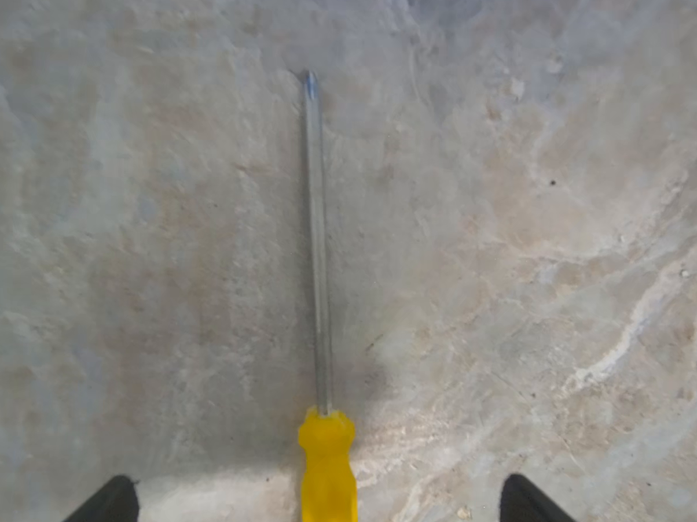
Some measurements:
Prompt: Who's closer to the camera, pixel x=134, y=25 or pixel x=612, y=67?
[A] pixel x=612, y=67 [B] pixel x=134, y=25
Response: [B]

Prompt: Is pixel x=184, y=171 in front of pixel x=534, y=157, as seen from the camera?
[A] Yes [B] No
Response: [A]

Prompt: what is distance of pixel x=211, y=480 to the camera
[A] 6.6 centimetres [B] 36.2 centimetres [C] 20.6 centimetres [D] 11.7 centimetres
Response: [D]

